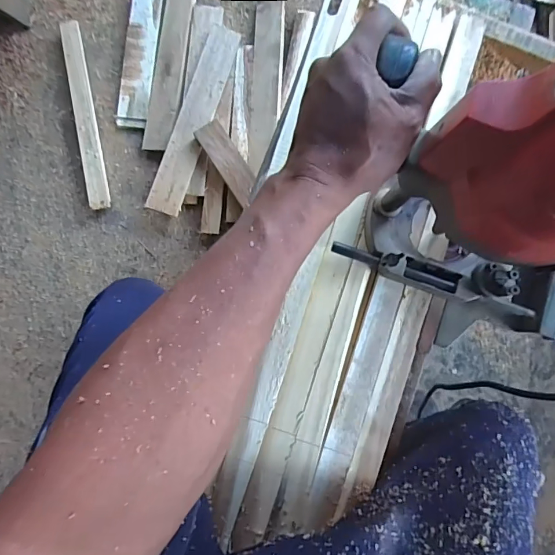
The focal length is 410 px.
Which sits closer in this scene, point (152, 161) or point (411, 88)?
point (411, 88)

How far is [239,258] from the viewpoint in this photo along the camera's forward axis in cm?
22.6

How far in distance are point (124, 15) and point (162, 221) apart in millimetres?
547

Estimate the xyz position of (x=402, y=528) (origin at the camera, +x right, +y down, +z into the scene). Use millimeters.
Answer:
(116, 233, 385)

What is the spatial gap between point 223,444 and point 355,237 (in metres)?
0.291

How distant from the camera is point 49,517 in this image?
161 millimetres

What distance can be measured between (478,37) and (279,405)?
0.471 meters

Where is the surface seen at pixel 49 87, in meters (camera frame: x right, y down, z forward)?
(-0.568, -0.473, 1.032)

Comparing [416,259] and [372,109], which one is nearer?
[372,109]

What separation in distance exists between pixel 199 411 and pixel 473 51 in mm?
499

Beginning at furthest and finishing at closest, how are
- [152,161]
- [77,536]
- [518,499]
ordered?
[152,161] > [518,499] > [77,536]

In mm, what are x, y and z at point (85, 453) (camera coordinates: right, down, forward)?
(-80, 73, 173)

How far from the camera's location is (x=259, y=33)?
1051 millimetres

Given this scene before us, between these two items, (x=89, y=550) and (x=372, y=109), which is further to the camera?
(x=372, y=109)

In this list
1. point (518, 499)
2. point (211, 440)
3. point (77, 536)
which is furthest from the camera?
point (518, 499)

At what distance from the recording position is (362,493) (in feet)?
1.368

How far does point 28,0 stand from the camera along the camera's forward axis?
1.063 meters

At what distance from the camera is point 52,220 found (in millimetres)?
988

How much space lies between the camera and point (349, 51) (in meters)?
0.245

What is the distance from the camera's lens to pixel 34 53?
1.048 m

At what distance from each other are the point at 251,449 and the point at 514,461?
0.928 ft

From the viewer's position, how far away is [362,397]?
1.401 feet

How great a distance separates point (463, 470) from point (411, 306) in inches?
7.05
